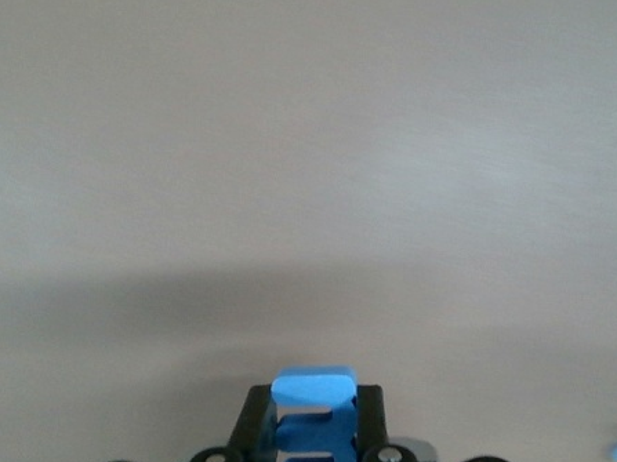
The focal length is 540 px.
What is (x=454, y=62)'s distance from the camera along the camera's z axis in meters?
0.248

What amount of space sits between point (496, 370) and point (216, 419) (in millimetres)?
135

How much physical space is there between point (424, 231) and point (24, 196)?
0.193 m

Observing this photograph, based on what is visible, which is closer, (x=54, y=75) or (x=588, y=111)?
(x=588, y=111)

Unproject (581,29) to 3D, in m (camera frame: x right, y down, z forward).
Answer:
(0.131, -0.097, 0.242)

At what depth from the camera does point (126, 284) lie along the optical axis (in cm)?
26.4

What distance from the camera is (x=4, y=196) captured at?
0.881ft

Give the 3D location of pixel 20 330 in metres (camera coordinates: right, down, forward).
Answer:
(-0.138, 0.048, 0.269)

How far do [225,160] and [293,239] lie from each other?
0.163 ft

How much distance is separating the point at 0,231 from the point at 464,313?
22.7 centimetres

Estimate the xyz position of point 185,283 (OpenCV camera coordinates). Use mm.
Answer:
(-58, 25, 261)

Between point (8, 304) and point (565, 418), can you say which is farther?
point (8, 304)

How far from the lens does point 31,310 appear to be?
0.880ft

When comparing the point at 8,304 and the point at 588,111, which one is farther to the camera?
the point at 8,304

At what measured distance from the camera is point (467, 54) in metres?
0.247

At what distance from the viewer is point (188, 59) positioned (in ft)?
0.851

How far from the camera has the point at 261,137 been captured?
25.7 centimetres

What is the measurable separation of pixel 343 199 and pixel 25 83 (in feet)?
0.538

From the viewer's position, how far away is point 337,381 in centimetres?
14.7

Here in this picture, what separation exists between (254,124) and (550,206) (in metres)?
0.146

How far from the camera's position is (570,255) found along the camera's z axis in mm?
244
